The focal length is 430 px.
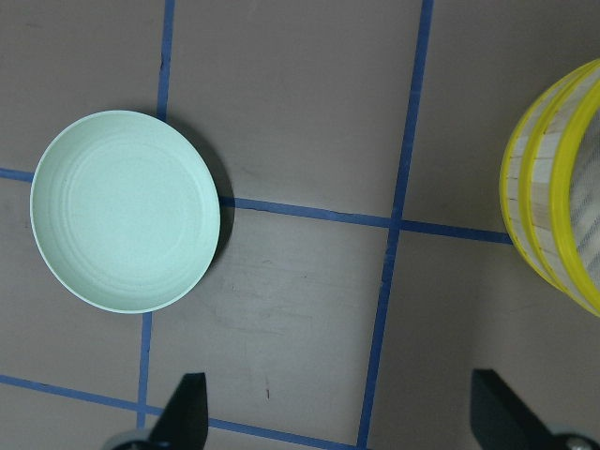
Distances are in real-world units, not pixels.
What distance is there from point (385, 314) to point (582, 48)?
0.970ft

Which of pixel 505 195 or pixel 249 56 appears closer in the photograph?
pixel 505 195

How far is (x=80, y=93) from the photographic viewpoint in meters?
0.445

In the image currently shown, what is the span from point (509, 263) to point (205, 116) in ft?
1.063

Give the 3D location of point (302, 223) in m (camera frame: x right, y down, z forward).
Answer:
(-0.002, -0.001, 0.429)

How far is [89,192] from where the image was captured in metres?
0.452

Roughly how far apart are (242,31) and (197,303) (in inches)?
10.85

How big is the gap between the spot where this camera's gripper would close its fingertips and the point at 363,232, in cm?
26.9

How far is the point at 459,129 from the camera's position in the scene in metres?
0.397

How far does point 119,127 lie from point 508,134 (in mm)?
371

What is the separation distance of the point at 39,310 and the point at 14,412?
13.3 cm

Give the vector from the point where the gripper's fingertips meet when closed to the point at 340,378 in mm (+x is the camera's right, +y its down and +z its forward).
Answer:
(26, 99, 282)

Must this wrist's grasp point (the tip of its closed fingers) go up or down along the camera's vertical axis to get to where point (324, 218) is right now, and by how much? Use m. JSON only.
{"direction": "up", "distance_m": 0.064}

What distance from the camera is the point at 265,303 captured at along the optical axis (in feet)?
1.456

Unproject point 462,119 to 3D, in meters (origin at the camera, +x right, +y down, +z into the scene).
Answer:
(0.145, -0.096, 0.396)

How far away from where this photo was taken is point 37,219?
44.4 cm

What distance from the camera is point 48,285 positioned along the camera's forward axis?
0.477m

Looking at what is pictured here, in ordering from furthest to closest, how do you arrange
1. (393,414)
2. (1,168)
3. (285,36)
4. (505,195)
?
(1,168), (393,414), (285,36), (505,195)

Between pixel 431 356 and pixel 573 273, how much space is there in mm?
180

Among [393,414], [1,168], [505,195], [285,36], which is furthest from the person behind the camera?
[1,168]

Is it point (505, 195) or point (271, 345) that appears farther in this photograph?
point (271, 345)

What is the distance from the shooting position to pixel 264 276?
44.1cm

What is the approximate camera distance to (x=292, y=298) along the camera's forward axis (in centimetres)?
43.9

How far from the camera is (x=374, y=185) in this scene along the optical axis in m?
0.414

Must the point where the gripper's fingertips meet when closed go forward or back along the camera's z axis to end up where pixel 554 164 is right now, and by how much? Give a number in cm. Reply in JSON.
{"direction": "forward", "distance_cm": 12.2}

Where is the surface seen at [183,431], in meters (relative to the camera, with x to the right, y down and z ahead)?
(-0.033, 0.057, 0.119)
